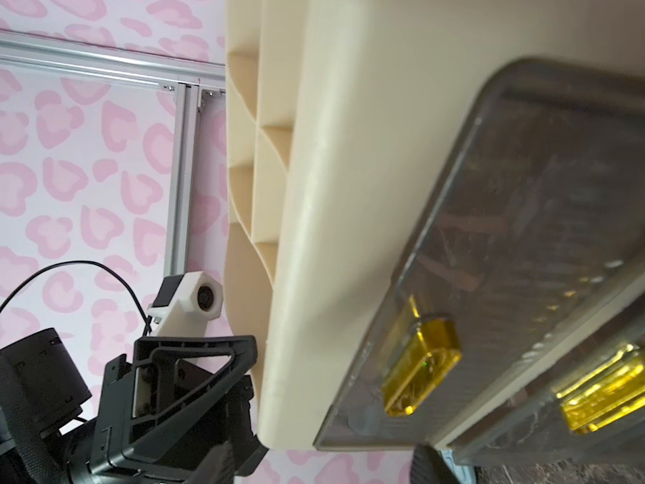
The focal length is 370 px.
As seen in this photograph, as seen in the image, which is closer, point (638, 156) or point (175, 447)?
point (638, 156)

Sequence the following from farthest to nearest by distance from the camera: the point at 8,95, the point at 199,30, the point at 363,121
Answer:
1. the point at 8,95
2. the point at 199,30
3. the point at 363,121

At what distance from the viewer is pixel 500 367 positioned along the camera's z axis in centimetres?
13.1

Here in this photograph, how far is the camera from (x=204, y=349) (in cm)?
21.0

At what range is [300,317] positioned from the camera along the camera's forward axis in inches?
4.12

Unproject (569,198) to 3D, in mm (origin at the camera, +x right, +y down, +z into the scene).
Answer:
(51, -8, 79)

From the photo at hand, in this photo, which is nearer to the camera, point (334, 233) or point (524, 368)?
point (334, 233)

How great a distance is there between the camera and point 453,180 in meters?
0.074

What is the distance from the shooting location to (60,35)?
20.66 inches

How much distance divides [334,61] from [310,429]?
5.79 inches

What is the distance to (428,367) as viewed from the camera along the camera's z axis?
11.4 centimetres

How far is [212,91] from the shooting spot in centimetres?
57.6

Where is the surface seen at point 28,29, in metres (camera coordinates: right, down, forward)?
(-0.403, -0.270, 0.515)

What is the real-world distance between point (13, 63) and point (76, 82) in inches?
3.23

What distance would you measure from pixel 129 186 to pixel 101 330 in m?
0.210

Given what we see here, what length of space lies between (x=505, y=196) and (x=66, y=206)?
2.113 feet

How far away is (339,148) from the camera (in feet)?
0.223

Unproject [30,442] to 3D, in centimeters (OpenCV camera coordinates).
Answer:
(-18.3, 11.7, 22.7)

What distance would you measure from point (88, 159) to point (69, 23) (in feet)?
0.552

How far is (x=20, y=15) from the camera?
0.490m

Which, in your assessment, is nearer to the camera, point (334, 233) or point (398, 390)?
point (334, 233)

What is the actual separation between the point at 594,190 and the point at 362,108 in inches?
2.06

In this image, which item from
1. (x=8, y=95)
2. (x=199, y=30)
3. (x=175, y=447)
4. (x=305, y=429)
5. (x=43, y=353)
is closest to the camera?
(x=305, y=429)
